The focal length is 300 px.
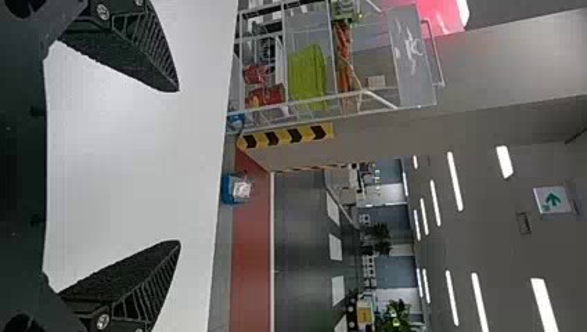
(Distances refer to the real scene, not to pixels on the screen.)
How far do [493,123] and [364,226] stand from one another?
1005.6cm

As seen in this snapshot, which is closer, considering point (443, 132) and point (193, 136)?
point (193, 136)

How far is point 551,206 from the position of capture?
8.296 feet

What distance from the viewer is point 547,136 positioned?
96.15 inches

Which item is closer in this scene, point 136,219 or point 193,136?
point 136,219

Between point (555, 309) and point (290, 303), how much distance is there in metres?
2.761

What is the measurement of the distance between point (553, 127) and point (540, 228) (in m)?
1.364

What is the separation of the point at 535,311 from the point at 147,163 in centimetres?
456.4

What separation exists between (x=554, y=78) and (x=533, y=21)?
1.623 ft

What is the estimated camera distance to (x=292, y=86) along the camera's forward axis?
1684 mm

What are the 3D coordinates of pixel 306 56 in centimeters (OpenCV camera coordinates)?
(4.9, -62.2, 171.5)

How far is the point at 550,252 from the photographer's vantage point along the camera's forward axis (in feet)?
9.771

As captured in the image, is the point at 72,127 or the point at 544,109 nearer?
the point at 72,127

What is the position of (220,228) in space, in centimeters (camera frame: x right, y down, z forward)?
(-54.5, 45.3, 211.7)

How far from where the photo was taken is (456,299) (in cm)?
689.2

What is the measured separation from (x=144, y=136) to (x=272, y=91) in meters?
1.474

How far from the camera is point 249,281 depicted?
261.2 cm

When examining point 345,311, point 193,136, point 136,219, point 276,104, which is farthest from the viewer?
point 345,311

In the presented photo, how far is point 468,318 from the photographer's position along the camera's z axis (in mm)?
6065

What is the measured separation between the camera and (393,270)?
1123.2 centimetres

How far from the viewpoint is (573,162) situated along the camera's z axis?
248.2 cm

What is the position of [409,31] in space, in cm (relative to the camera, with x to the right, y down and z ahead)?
(69.6, -83.8, 187.2)

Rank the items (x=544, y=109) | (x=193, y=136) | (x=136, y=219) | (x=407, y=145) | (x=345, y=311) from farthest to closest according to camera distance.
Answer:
(x=345, y=311), (x=407, y=145), (x=544, y=109), (x=193, y=136), (x=136, y=219)
